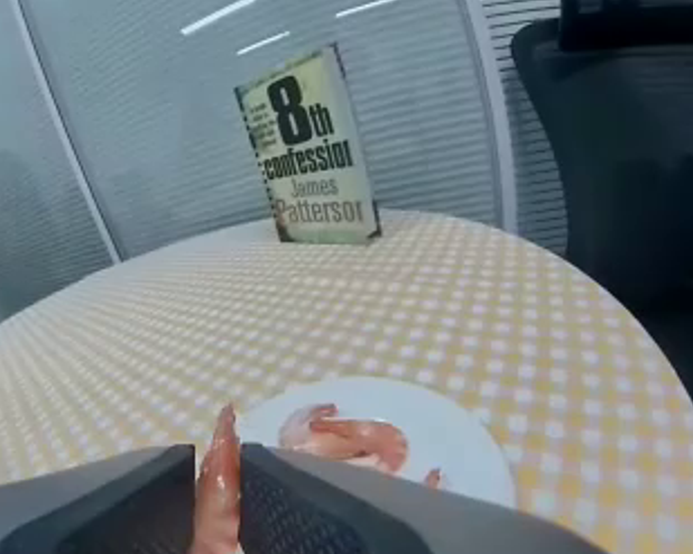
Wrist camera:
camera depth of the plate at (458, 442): 0.168 m.
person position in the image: Can't see any person.
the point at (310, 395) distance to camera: 0.209 m.
